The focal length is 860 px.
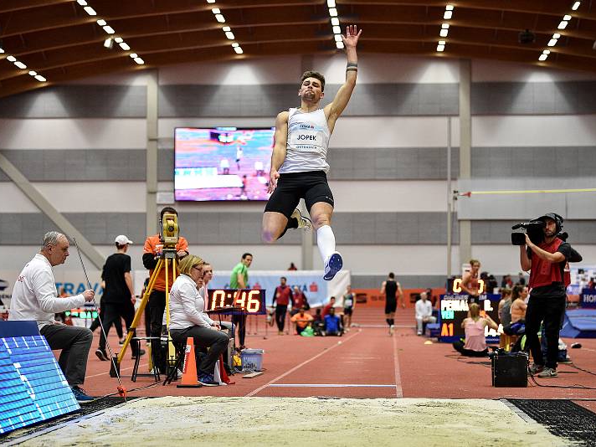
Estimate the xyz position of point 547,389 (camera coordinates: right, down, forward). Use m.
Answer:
(2.40, 1.60, 8.31)

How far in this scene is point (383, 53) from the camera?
35066 mm

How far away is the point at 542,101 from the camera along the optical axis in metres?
34.6

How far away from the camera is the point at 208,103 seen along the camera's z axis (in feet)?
116

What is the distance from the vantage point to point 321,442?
4.79m

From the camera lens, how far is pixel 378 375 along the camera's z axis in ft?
34.1

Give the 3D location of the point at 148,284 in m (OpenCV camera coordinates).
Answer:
(-1.76, 0.71, 10.15)

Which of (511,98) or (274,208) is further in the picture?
(511,98)

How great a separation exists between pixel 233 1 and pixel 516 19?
979 cm

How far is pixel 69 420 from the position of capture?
5.89 metres

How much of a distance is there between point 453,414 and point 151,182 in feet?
99.8

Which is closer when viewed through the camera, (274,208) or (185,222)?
(274,208)

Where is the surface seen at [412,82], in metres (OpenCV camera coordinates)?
(4.63, -5.72, 35.04)

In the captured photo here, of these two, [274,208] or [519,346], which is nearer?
[274,208]

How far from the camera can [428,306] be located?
83.9 feet

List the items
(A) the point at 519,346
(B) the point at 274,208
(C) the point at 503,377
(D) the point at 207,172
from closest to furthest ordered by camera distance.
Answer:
(B) the point at 274,208, (C) the point at 503,377, (A) the point at 519,346, (D) the point at 207,172

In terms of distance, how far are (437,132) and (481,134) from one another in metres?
1.78

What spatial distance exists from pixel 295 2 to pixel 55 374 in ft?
78.4

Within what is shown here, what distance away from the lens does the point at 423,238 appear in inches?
1373

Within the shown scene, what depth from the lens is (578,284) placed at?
3153 cm

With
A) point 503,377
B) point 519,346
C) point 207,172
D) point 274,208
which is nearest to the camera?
point 274,208

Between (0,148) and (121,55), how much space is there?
273 inches

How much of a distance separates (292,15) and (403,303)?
1197cm
